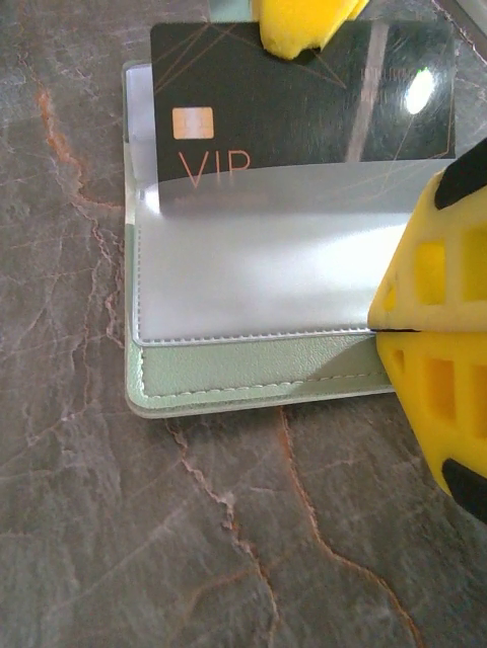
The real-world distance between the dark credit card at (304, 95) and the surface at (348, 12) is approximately 21 millimeters.
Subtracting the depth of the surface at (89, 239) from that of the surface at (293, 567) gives -45 millimeters.
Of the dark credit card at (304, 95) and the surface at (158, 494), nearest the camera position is the surface at (158, 494).
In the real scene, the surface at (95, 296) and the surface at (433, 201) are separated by 82 millimeters, point to point.
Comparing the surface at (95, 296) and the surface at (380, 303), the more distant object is the surface at (95, 296).
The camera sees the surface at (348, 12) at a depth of 103 millimeters.
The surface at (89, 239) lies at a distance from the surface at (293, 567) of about 99 millimeters.
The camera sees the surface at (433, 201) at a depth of 63 millimeters.
